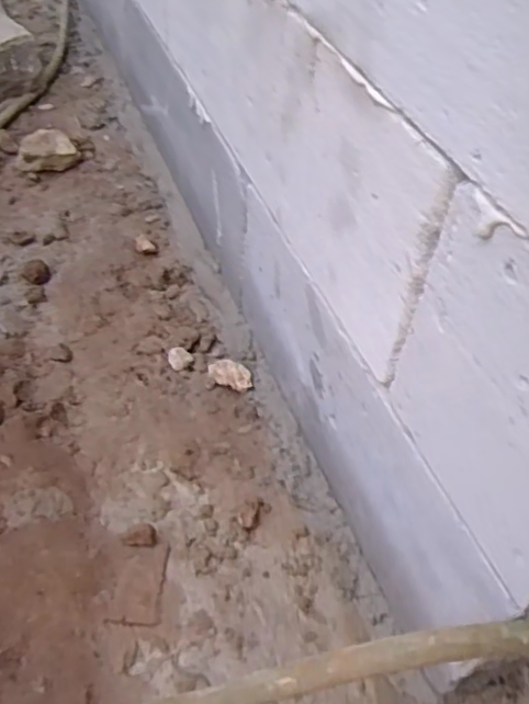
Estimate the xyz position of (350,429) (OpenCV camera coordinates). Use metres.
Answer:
(0.075, 0.067, 0.586)

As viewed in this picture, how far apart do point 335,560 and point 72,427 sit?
1.058 feet

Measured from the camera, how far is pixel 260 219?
26.40 inches

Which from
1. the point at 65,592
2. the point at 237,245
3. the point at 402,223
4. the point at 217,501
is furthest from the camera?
the point at 237,245

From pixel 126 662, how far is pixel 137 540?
108 millimetres

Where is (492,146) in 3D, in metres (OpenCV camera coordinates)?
(0.111, -0.100, 0.325)

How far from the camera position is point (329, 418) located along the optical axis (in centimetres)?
62.6

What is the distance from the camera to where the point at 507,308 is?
0.343m

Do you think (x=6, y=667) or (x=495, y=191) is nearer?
(x=495, y=191)

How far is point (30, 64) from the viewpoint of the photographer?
1163 mm

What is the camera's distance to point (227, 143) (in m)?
0.720

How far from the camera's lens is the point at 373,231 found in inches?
18.01

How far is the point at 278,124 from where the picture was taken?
0.567 meters

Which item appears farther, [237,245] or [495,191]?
[237,245]

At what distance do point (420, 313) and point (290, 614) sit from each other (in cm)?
33.8

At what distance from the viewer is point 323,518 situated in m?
0.665

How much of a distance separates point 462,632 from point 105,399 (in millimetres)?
486

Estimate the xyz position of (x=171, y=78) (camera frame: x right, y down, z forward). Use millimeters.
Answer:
(-123, -362, 867)

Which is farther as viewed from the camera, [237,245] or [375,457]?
[237,245]

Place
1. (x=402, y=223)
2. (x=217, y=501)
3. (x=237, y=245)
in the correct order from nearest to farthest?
(x=402, y=223), (x=217, y=501), (x=237, y=245)

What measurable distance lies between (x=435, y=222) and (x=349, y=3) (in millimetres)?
152

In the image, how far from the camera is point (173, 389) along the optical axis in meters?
0.781

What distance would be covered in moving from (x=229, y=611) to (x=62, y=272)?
1.676 feet
